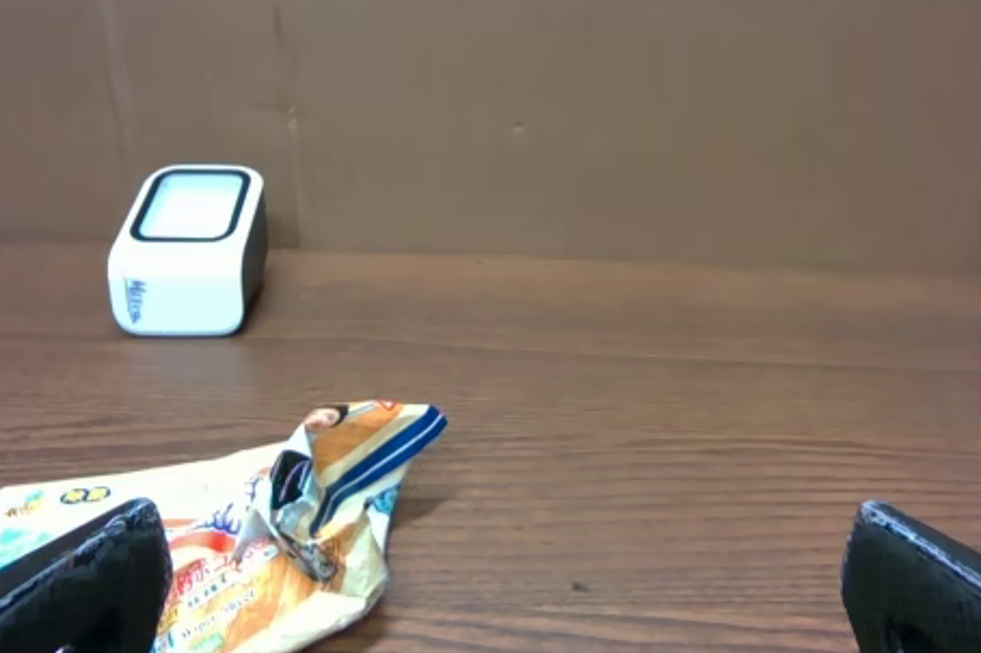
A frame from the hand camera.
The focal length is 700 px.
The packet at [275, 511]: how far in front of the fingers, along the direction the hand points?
About 140 millimeters.

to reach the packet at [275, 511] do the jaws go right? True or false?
False.

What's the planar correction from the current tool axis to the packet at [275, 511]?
90 millimeters to the left / 124 millimeters down.

